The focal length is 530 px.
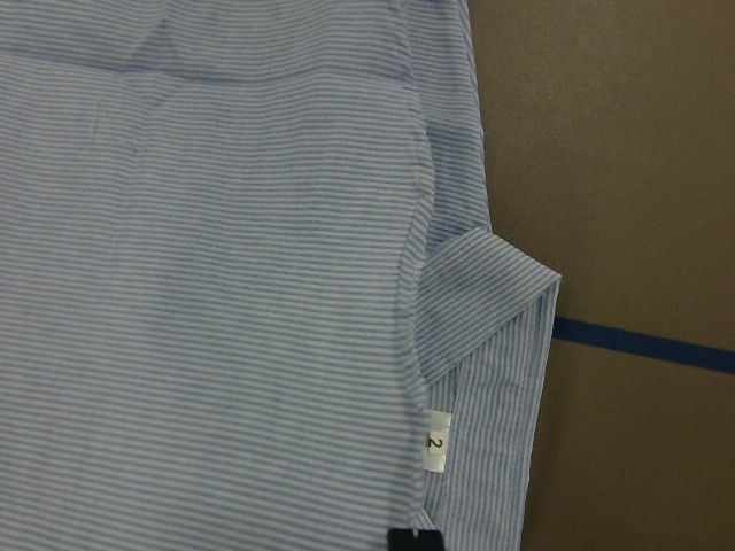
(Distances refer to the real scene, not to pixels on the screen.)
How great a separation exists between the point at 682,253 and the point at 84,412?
26.3 cm

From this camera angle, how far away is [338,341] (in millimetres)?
207

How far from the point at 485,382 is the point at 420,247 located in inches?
2.61

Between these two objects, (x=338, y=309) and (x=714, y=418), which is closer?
(x=338, y=309)

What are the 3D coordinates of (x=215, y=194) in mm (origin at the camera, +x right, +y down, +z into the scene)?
(-66, -34, 229)

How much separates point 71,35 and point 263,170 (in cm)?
10.9

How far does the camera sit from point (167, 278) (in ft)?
0.727

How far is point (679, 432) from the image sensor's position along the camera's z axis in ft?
0.762

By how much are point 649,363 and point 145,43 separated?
0.265 metres

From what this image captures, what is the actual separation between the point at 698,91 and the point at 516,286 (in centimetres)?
12.8

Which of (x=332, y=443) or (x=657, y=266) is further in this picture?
(x=657, y=266)

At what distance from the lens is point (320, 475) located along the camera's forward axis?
7.60 inches

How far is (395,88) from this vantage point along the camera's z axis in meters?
0.228

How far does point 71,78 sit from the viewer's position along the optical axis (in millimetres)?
239

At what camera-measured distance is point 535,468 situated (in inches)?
9.09

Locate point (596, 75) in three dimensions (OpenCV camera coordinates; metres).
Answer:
(0.105, -0.092, 0.245)

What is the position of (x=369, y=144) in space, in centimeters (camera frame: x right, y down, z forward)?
(0.0, -5.4, 22.2)

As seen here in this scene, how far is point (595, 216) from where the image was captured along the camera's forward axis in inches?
9.43

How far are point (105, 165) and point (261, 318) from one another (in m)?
0.102

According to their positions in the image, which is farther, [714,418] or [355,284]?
[714,418]

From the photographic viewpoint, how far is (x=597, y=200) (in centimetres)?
24.0
